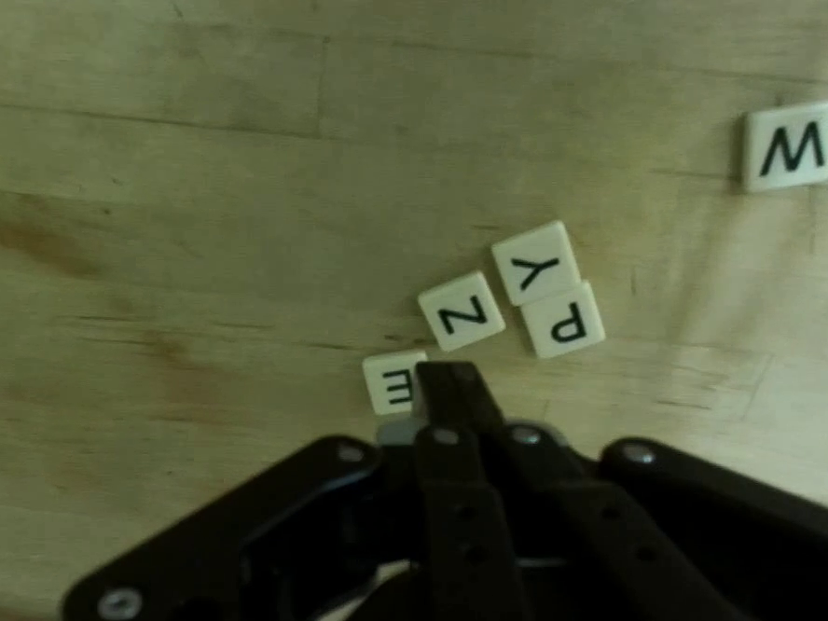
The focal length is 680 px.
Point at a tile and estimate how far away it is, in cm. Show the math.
Position in the image: (460, 309)
Opposite edges: (430, 324), (493, 299)
Apparent size = sqrt((493 - 430)^2 + (324 - 299)^2) = 68 px
Actual size ≈ 1.8 cm
Depth = focal length * actual size / apparent size = 680 * 1.8 / 68 = 18.0 cm
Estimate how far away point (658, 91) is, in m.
0.16
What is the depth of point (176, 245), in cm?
19.1
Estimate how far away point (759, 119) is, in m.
0.16
